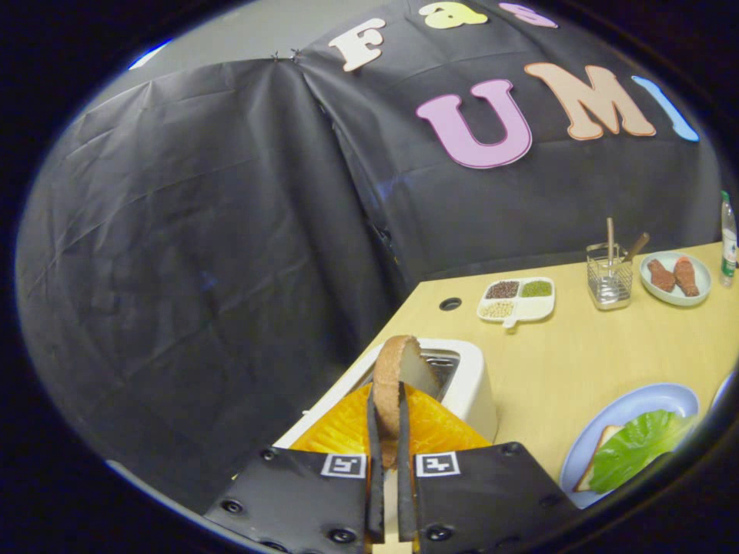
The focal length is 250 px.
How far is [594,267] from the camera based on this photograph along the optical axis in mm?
334

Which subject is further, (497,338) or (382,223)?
(382,223)

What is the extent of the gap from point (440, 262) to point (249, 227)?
66.3 centimetres

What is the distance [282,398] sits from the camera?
63.1cm

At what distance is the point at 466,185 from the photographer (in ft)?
2.373

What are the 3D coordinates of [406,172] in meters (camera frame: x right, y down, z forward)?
(0.123, -0.422, 0.812)

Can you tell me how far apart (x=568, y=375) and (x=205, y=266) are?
792mm

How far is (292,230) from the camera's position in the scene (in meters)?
0.731

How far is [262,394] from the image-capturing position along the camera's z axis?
0.589 m

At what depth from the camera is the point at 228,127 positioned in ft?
1.903

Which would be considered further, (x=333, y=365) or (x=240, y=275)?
(x=333, y=365)

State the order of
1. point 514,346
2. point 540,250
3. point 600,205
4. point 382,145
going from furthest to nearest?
point 382,145 → point 540,250 → point 600,205 → point 514,346

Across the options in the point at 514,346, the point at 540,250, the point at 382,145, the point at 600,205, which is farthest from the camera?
the point at 382,145

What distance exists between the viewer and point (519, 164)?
1.940 ft

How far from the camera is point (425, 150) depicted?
737 millimetres

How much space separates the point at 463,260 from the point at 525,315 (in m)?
0.459

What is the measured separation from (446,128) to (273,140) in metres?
0.567

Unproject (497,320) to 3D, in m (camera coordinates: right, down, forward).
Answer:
(0.255, 0.099, 0.453)

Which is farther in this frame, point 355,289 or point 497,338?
point 355,289

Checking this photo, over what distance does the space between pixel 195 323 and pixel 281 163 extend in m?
0.601

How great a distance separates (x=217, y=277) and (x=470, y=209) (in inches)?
30.94

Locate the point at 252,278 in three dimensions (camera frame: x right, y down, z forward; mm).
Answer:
(-321, 1, 643)

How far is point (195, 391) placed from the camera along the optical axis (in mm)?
453
